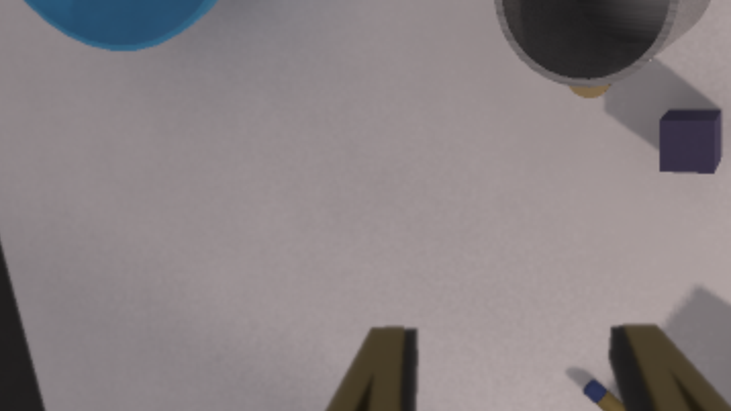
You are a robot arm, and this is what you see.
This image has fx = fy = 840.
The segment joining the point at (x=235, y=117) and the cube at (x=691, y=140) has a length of twenty-seven centimetres.
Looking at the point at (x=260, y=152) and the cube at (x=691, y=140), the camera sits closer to the cube at (x=691, y=140).
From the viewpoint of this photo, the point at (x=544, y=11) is thirty-four centimetres away.
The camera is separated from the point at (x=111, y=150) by fifty-seven centimetres.
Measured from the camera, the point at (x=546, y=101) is forty-one centimetres away.
